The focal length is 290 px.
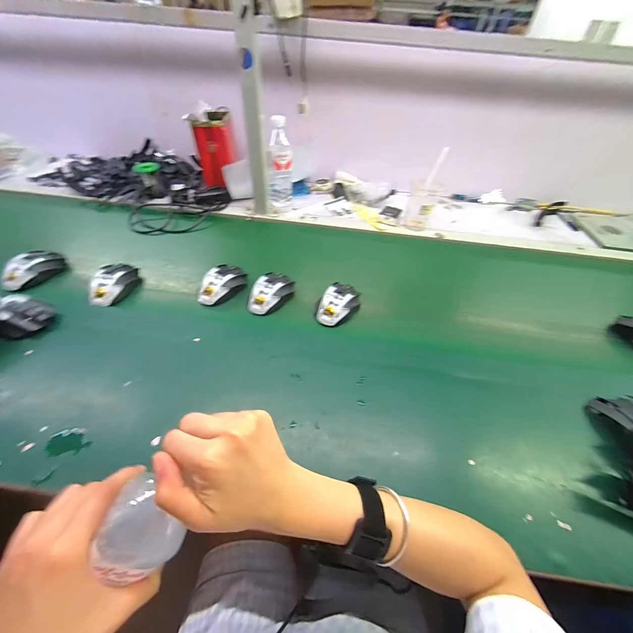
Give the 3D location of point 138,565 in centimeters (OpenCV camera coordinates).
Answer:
(-13.2, 18.4, 21.1)

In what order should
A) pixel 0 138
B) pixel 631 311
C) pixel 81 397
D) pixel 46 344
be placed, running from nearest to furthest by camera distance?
pixel 81 397 → pixel 46 344 → pixel 631 311 → pixel 0 138

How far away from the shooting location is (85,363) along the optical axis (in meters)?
0.460

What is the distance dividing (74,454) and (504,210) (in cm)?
122.0

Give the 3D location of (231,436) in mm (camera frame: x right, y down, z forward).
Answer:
(-61, 86, 204)

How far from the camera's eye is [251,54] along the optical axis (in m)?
0.568

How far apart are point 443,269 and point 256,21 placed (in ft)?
2.273

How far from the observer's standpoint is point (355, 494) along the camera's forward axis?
0.836 feet

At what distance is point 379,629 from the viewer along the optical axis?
376 millimetres

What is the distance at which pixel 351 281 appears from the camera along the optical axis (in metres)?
0.995

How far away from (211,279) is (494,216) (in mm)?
894

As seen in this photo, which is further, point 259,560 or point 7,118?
point 7,118

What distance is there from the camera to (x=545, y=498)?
1.205 ft

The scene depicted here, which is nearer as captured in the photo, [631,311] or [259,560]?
[259,560]

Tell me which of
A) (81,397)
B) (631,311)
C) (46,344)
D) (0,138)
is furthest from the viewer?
(0,138)

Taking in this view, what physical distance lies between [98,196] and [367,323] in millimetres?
915

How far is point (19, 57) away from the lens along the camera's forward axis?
1.015 meters

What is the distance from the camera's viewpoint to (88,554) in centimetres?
19.9

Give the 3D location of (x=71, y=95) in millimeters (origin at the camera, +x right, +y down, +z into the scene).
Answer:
(-939, -846, 1092)

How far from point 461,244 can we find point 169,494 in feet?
2.672

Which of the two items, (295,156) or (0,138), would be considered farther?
(0,138)

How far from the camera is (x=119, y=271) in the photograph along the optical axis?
584 millimetres

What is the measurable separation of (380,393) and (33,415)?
2.715 feet
